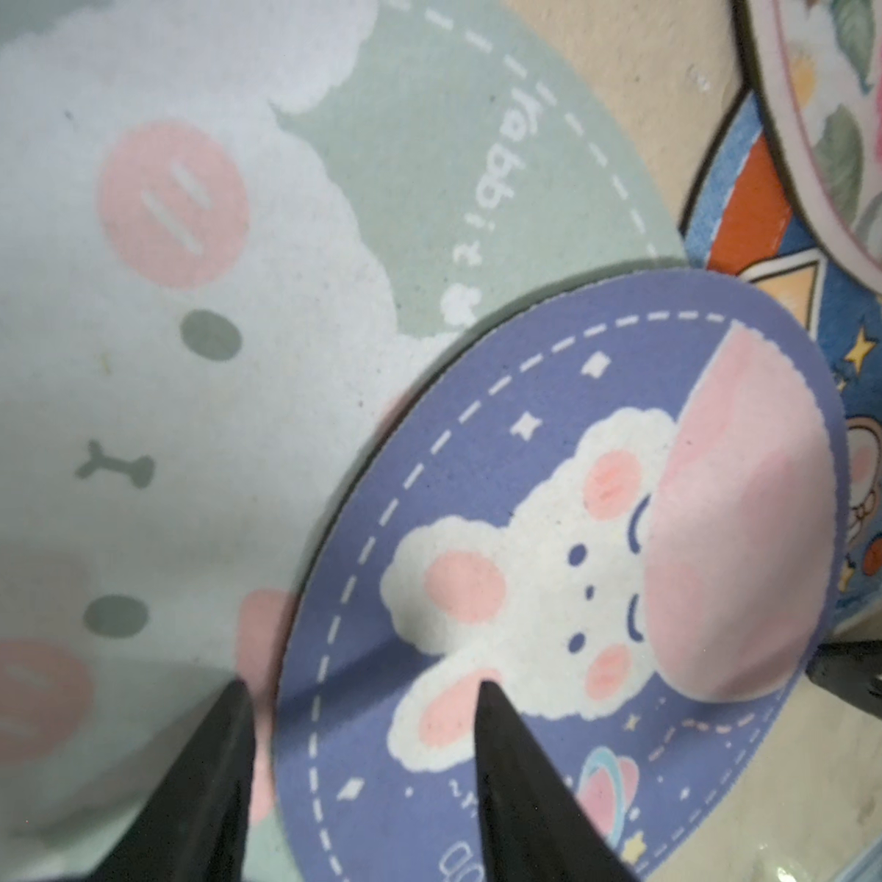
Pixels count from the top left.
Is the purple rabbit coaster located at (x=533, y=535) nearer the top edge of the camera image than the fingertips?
yes
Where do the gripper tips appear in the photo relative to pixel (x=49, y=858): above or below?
above
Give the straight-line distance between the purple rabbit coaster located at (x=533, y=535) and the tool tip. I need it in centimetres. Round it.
5 centimetres
